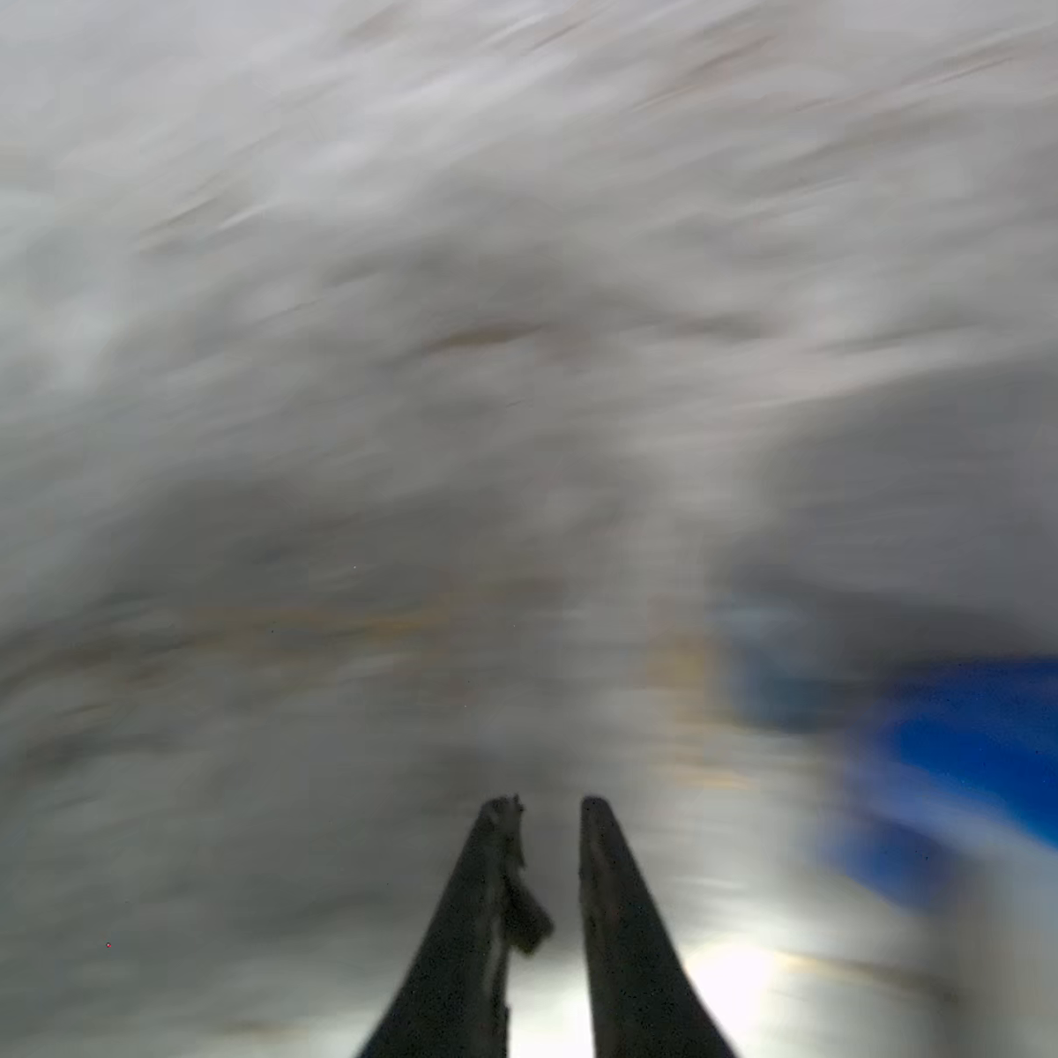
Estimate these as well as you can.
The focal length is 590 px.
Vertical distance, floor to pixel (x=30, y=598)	0.0 inches
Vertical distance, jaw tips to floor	1.0 inches
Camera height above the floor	5.0 inches
